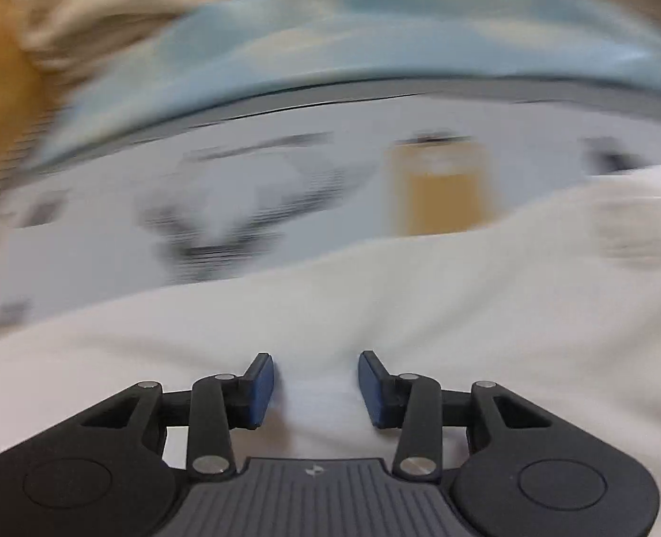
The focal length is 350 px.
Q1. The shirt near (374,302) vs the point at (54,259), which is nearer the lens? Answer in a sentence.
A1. Of the shirt near (374,302) and the point at (54,259), the shallower in depth is the shirt near (374,302).

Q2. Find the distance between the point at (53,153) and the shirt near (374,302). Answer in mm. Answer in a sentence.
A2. Measured point to point, the point at (53,153) and the shirt near (374,302) are 583 millimetres apart.

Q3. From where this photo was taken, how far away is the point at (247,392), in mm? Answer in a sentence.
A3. The camera is separated from the point at (247,392) by 98 millimetres.

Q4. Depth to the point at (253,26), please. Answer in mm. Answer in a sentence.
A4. The camera sees the point at (253,26) at a depth of 419 millimetres.

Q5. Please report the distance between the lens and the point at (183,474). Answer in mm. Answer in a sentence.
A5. The z-distance from the camera to the point at (183,474) is 56 millimetres.

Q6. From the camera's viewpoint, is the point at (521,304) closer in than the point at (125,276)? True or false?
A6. True.

